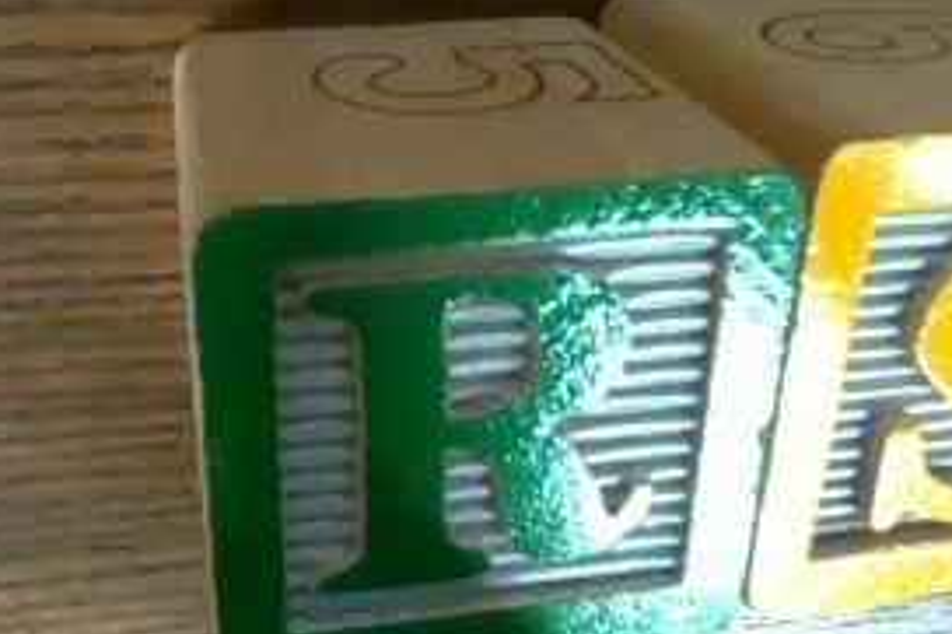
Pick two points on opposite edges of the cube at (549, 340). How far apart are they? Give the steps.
Actual size ≈ 3.0 cm
Endpoints: (197, 369), (787, 321)
Size in the image = √((787 − 197)² + (369 − 321)²) = 592 px
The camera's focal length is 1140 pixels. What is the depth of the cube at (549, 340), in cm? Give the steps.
Depth = focal length × actual size / size in the image = 1140 × 3.0 / 592 = 5.8 cm
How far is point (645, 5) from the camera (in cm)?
8.0
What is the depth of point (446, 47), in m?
0.075
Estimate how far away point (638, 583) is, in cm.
6.4
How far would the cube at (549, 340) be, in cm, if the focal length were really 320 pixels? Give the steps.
Depth = focal length × actual size / size in the image = 320 × 3.0 / 592 = 1.6 cm
